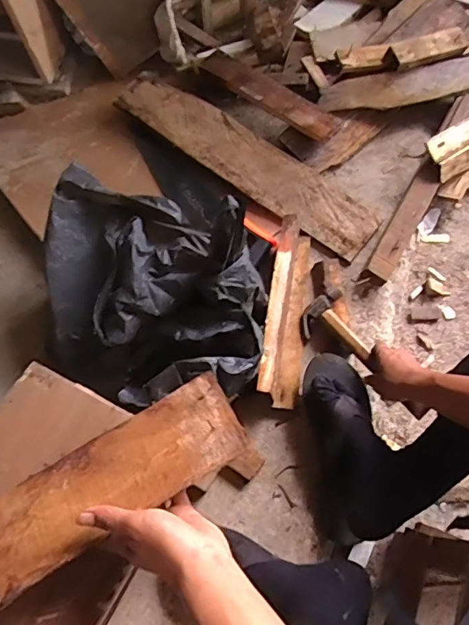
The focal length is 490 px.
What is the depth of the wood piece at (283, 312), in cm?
79.5
